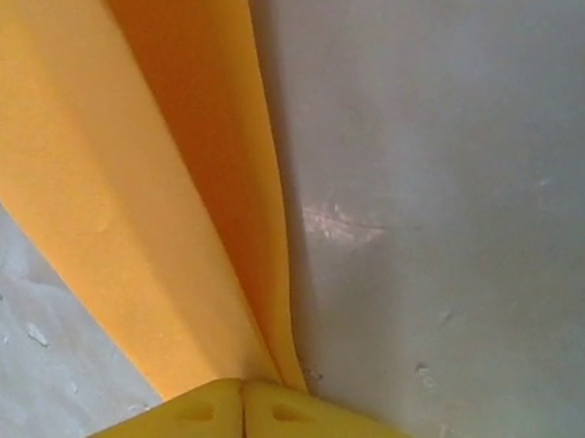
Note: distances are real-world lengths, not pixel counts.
the spot at (41, 10) / the spot at (471, 230) distance: 7.6 centimeters
sensor-to-spot at (441, 261) distance: 7.1 centimeters
the spot at (399, 157) depth (from camera): 7.0 centimeters
sensor-to-spot at (120, 230) distance: 10.3 centimeters
measured depth of the spot at (41, 10): 9.7 centimeters
real distance the spot at (441, 261) to the spot at (84, 369): 8.1 centimeters
depth of the spot at (471, 230): 6.8 centimeters
front-most of the spot at (242, 10), the spot at (84, 369): the spot at (242, 10)
